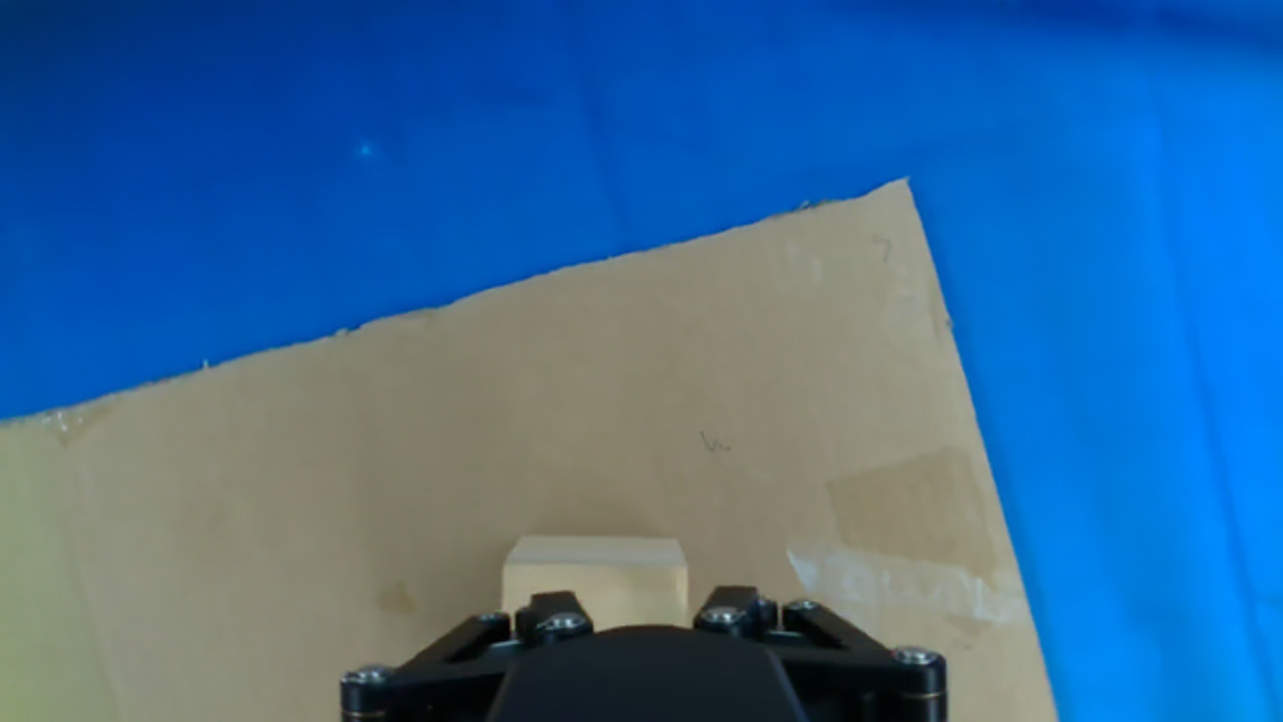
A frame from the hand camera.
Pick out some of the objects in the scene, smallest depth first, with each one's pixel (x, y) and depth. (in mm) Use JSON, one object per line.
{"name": "wooden block", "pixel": [616, 580], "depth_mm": 295}
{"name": "brown cardboard sheet", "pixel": [784, 400], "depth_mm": 360}

